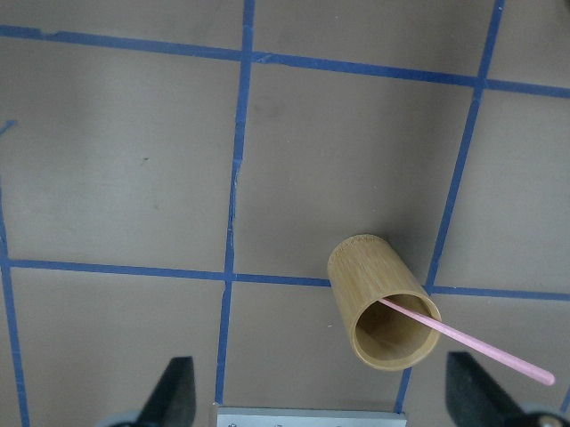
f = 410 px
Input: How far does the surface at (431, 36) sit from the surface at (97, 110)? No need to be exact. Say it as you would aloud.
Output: Three hundred thirty-three millimetres.
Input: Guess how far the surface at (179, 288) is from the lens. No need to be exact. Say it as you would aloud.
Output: Four hundred seventy millimetres.
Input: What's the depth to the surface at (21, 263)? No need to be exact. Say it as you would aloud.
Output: Four hundred forty-nine millimetres.
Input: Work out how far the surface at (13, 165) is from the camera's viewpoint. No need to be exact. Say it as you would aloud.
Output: Four hundred fourteen millimetres.
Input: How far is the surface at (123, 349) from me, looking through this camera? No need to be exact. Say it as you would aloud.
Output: Four hundred ninety-two millimetres.
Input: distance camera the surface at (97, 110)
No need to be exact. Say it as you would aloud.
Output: Four hundred two millimetres.
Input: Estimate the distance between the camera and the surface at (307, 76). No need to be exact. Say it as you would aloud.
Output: Four hundred three millimetres.
